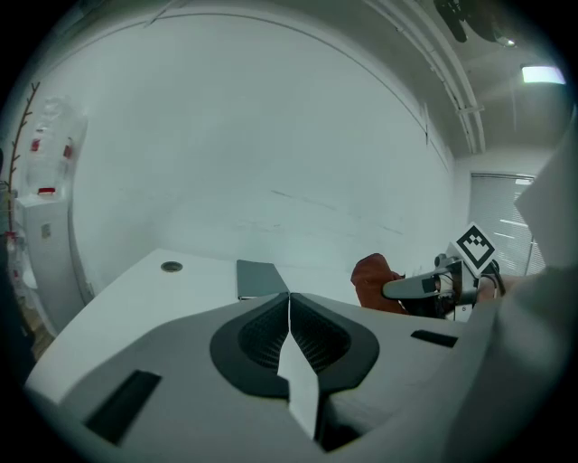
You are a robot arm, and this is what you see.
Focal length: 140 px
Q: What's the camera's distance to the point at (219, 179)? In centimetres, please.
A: 47.5 cm.
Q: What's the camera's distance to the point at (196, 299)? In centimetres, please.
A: 27.7 cm.
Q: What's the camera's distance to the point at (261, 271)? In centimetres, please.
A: 49.0 cm.
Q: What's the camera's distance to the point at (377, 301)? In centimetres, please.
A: 17.1 cm.
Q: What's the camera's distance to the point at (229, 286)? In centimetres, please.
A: 37.5 cm.
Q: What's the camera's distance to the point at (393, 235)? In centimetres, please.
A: 87.2 cm.
